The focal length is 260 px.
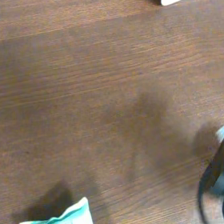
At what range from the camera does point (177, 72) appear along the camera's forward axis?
15.52 inches

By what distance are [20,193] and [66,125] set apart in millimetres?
103

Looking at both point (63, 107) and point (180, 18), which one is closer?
point (63, 107)

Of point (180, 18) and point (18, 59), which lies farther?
point (180, 18)

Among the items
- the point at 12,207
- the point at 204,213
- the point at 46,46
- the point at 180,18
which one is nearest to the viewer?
the point at 12,207

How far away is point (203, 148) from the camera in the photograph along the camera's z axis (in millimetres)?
368

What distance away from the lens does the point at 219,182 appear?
17.4cm

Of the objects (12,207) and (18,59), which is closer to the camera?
(12,207)

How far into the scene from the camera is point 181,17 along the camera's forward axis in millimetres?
421

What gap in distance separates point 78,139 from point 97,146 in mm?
27

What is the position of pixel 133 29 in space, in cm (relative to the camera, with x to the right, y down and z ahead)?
(3.2, -12.9, 40.3)

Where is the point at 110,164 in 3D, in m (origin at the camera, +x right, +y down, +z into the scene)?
(-0.003, 0.069, 0.345)

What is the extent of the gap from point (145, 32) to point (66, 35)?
12.2 centimetres

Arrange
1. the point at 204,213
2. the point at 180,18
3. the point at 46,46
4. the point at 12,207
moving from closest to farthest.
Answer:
the point at 12,207
the point at 204,213
the point at 46,46
the point at 180,18

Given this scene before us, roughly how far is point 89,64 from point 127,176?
0.167 metres

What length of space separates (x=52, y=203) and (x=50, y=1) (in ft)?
0.975

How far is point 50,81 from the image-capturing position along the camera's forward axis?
364 mm

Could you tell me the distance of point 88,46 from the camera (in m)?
0.385

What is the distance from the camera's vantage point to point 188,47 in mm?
408

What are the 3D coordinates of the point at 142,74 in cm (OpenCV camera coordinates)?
(4.5, -5.5, 38.5)

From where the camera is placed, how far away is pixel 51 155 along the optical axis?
1.107ft

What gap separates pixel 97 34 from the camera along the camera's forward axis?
0.392 m

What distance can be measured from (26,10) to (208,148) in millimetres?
335
